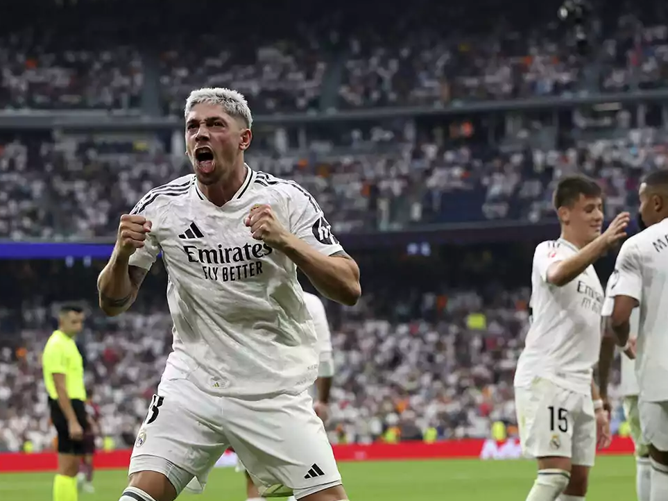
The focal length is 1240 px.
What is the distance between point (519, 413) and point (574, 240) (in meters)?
1.16

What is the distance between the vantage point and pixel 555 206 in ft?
26.1

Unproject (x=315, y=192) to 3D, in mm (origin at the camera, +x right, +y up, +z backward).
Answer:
(-565, 1818, -38972)

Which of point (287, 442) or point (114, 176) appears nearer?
point (287, 442)

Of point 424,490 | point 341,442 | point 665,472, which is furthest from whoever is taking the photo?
point 341,442

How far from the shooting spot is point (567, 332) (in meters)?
7.83

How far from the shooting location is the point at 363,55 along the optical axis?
42905 mm

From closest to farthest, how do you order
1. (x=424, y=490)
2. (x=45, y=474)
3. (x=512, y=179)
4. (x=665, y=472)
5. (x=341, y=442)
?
(x=665, y=472), (x=424, y=490), (x=45, y=474), (x=341, y=442), (x=512, y=179)

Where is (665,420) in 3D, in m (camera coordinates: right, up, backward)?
(1.96, -1.00, -7.29)

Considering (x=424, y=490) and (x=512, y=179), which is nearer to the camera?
(x=424, y=490)

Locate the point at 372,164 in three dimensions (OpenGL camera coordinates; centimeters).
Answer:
(122, 277, -3978)

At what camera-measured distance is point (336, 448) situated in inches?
1102

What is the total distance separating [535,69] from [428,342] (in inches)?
418

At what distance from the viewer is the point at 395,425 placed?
3210 cm

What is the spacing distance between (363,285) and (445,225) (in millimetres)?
3932

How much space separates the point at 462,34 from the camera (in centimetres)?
4230

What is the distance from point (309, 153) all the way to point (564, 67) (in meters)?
8.84

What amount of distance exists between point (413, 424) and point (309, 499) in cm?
2681

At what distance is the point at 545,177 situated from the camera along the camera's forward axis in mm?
37566

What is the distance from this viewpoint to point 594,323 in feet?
26.1

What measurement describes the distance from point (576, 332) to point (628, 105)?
108ft

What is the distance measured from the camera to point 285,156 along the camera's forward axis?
136 feet

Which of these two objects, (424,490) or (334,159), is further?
(334,159)
